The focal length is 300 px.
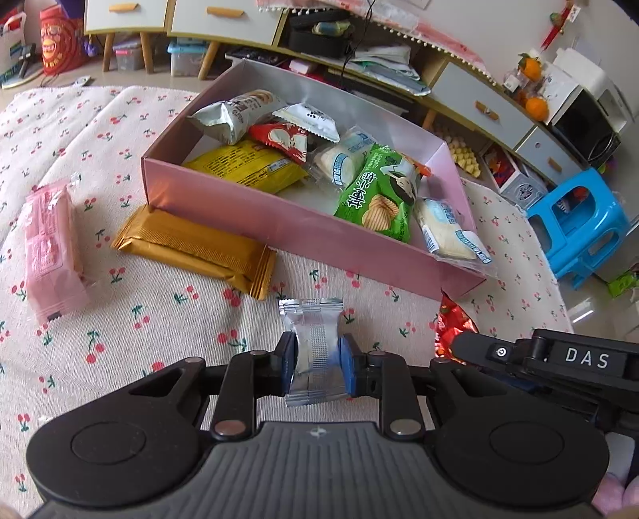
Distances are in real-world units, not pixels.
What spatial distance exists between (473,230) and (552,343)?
149mm

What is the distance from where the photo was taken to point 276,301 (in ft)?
0.584

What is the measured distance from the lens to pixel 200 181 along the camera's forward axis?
0.496 feet

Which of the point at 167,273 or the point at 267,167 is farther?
the point at 267,167

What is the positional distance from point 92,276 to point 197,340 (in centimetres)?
7.8

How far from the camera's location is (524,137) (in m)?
0.889

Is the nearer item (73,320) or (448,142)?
(73,320)

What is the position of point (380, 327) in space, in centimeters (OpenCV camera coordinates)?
(4.2, 3.7, 19.5)

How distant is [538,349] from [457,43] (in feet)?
3.539

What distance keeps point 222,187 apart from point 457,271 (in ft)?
0.524

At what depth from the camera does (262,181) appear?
0.193 meters

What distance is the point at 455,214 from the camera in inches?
8.38

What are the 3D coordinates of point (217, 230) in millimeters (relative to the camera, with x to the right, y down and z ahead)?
(-61, -25, 175)

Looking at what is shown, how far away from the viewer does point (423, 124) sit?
3.233ft

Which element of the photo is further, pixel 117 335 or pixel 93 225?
pixel 93 225

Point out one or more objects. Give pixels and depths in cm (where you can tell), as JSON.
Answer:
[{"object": "pink box", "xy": [303, 235], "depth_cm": 18.1}, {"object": "blue stool", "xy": [579, 223]}, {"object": "yellow pack", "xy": [247, 167], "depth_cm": 19.0}, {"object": "small silver packet", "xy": [315, 343], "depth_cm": 14.1}, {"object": "gold bar pack", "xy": [195, 249], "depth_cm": 16.0}, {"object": "green chip bag", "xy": [378, 198], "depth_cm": 19.8}]

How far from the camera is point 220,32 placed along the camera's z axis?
670 mm

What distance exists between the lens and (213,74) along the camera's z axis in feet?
2.829
